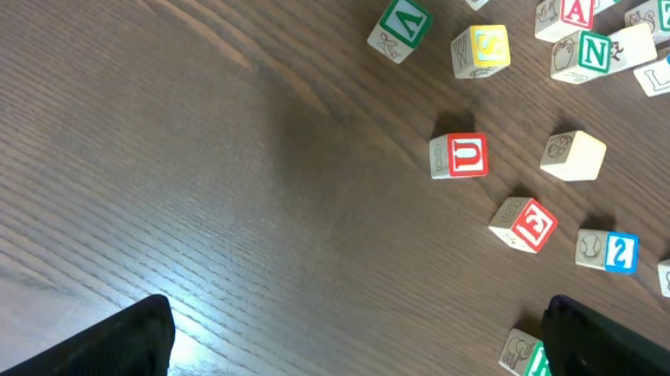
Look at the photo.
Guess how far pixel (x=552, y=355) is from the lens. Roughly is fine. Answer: It's 9 cm away.
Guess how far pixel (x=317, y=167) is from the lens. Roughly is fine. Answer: It's 28 cm away.
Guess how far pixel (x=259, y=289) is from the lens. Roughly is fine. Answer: It's 27 cm away.
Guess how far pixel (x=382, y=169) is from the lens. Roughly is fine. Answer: It's 28 cm away.
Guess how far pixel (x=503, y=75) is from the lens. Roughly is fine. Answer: It's 30 cm away.
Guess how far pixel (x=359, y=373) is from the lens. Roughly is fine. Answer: It's 28 cm away.
